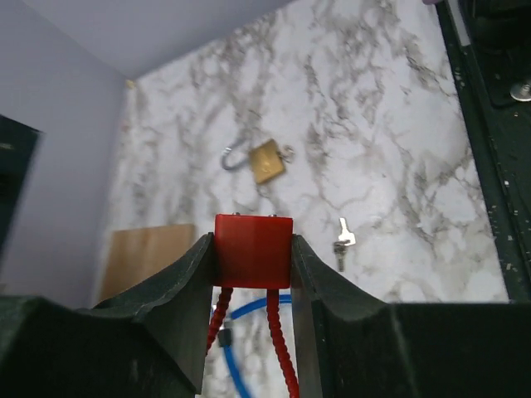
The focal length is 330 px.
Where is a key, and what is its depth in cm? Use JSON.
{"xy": [345, 236], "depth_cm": 44.3}
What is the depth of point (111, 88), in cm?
83.6
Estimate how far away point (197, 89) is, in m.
0.711
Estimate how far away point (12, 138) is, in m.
0.327
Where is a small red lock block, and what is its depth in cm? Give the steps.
Position in the image: (253, 245)
Edge pixels: (251, 287), (254, 216)
Apparent size = √((254 − 251)² + (287 − 216)²) = 71 px
Real size ≈ 2.9 cm
Distance = focal length × real size ÷ apparent size = 330 × 2.9 ÷ 71 = 13.5 cm
